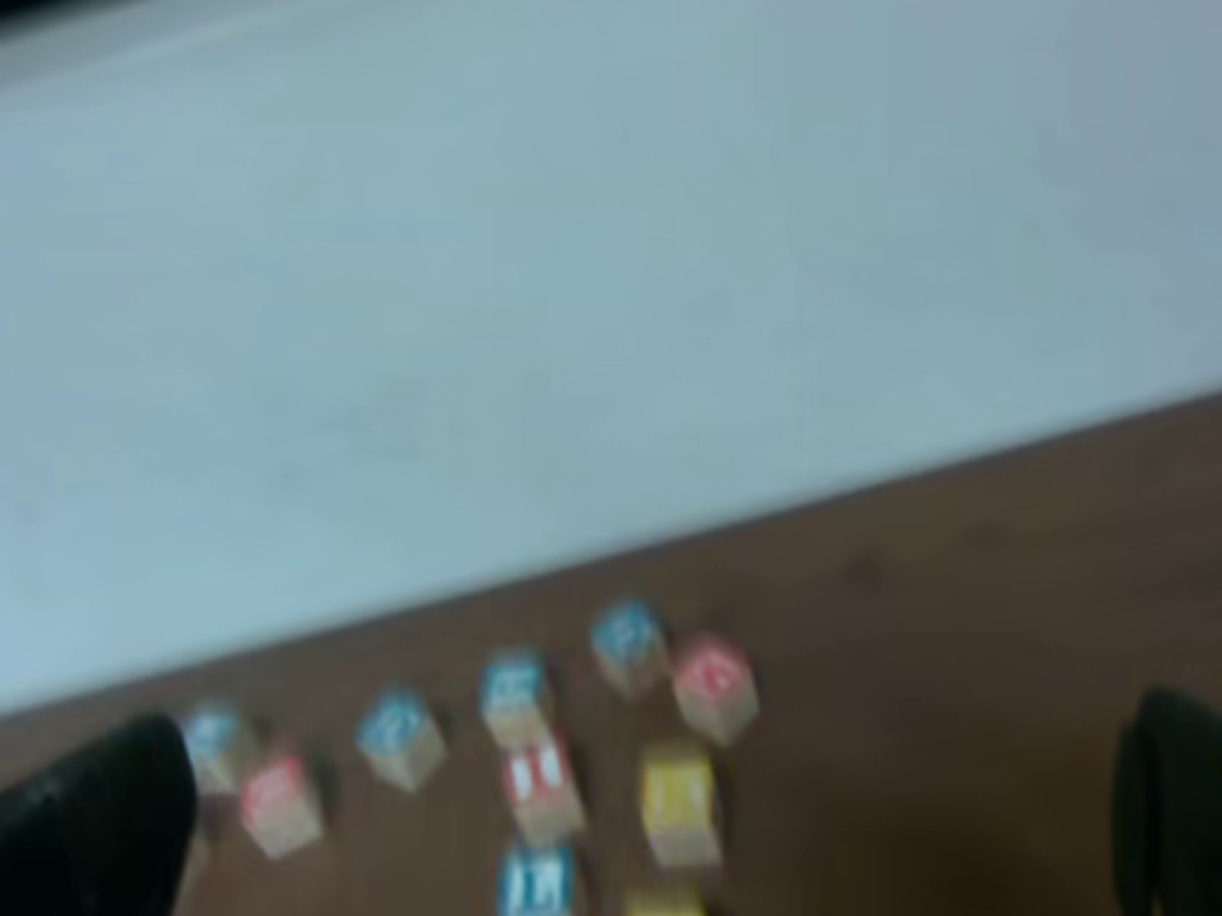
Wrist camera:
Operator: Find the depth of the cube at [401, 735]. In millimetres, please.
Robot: approximately 479 mm
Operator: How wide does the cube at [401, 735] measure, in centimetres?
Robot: approximately 4.7 cm
